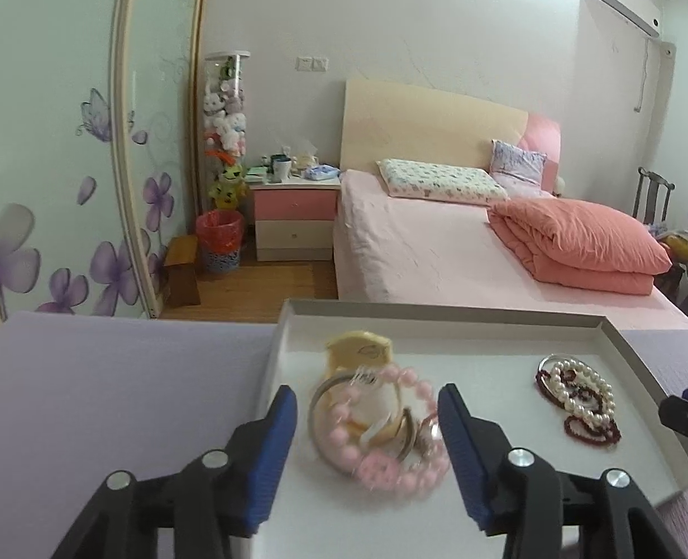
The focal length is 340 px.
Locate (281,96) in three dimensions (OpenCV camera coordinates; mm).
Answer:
(-380, -1075, 1792)

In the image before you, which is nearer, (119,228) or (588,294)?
(588,294)

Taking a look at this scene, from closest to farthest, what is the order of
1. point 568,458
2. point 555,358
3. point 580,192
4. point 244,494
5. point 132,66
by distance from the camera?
point 244,494
point 568,458
point 555,358
point 132,66
point 580,192

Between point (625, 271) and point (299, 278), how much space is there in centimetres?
153.1

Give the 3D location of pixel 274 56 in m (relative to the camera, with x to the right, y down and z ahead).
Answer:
(-0.422, -1.300, 1.663)

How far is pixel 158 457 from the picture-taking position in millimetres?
176

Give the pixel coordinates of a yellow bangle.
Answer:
[359, 348]

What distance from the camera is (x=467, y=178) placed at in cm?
173.0

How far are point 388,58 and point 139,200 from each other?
1545mm

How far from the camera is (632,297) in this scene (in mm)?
1027

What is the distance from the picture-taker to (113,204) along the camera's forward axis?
1.071m

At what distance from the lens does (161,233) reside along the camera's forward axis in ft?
4.924

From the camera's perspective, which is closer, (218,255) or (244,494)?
(244,494)

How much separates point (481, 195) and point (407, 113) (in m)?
0.670

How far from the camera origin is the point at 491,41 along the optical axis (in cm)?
165.3

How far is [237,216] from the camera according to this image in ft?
5.950

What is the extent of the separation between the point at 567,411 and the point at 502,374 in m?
0.066

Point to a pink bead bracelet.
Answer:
(402, 392)

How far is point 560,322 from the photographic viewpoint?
292 millimetres
